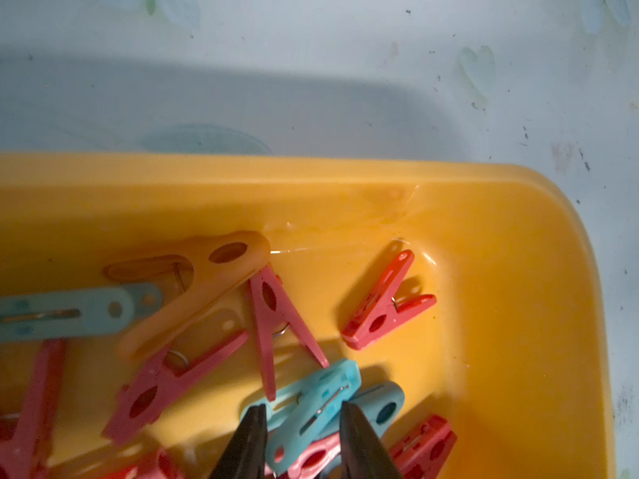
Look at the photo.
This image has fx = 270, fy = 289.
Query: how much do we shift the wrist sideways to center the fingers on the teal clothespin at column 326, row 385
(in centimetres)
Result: 1.1 right
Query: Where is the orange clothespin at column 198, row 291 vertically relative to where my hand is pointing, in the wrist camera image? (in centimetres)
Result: 3.6 up
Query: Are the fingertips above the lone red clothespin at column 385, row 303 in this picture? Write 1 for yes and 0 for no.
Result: 0
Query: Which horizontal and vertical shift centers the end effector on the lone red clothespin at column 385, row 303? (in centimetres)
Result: 4.2 right; 0.6 up
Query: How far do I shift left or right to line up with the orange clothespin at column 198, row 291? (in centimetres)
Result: 3.6 left
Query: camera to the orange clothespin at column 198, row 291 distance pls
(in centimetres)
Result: 9.2
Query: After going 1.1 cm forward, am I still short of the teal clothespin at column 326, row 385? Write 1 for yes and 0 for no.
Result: 1
